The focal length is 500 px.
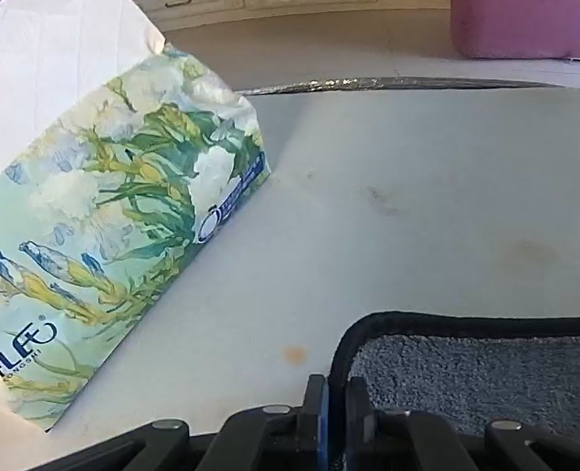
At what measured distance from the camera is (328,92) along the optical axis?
0.306 meters

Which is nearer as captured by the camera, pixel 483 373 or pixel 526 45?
pixel 483 373

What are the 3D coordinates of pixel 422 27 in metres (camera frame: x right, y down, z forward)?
(0.440, -0.729, 1.584)

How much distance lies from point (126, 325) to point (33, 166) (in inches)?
3.08

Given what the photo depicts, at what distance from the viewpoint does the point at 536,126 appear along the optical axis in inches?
10.62

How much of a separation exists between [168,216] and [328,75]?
4.491ft

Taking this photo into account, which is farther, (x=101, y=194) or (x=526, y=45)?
(x=526, y=45)

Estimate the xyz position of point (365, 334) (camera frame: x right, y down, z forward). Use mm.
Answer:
(32, 42, 206)

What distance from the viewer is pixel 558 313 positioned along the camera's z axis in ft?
0.654

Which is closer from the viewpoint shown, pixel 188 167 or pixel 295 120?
pixel 188 167

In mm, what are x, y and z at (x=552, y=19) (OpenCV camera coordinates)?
(811, -709, 1328)

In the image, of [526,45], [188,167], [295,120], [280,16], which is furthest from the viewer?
[280,16]

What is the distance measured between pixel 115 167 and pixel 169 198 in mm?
26

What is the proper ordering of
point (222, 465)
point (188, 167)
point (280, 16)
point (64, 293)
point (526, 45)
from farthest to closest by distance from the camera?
point (280, 16) > point (526, 45) > point (188, 167) > point (64, 293) > point (222, 465)

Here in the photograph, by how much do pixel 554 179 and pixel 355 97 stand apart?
0.129 meters

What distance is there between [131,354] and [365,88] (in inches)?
8.20

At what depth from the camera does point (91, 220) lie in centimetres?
18.3

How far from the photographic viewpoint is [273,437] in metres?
0.095

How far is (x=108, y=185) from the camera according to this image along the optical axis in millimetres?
188

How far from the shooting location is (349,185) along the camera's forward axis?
258mm

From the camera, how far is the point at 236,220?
9.98 inches

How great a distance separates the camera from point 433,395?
17.8cm

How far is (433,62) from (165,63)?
1419 mm
